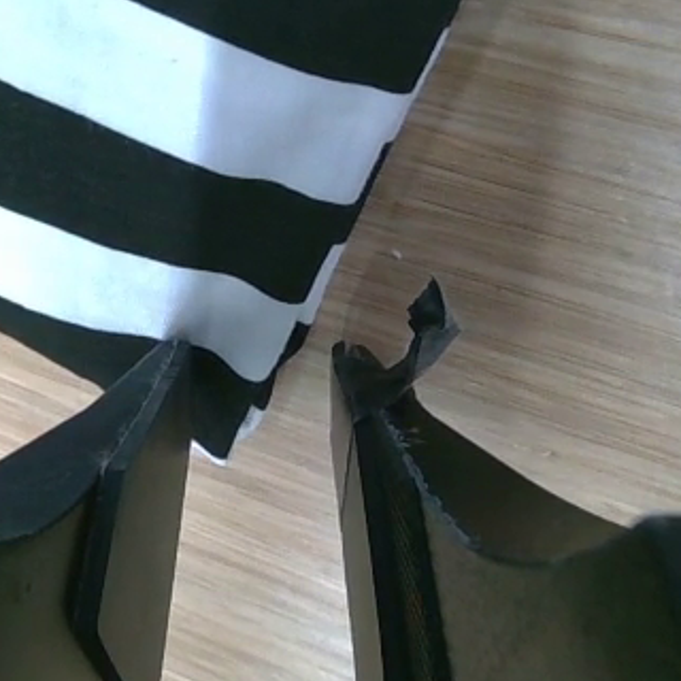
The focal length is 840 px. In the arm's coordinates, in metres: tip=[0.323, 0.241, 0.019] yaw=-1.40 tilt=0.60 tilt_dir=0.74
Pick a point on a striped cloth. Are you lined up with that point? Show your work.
Striped cloth: at (64, 39)
Going straight down, the gripper lands at: (257, 367)
Gap right in the image ~ -0.024 m
Gap up in the image ~ 0.058 m
Image right, in the arm's axes = (cos(yaw), sin(yaw)) = (cos(-1.40), sin(-1.40)) = (0.170, -0.985)
Image up, in the arm's axes = (-sin(yaw), cos(yaw)) = (0.985, 0.170)
Move = gap right * image right + gap up * image up = -0.024 * (0.170, -0.985) + 0.058 * (0.985, 0.170) = (0.053, 0.034) m
Goal = tip + move = (0.323, 0.241) + (0.053, 0.034) = (0.376, 0.275) m
Distance to move = sqrt(0.053**2 + 0.034**2) = 0.063 m
Lined up (within 0.02 m)? 0.063 >= 0.02, so no
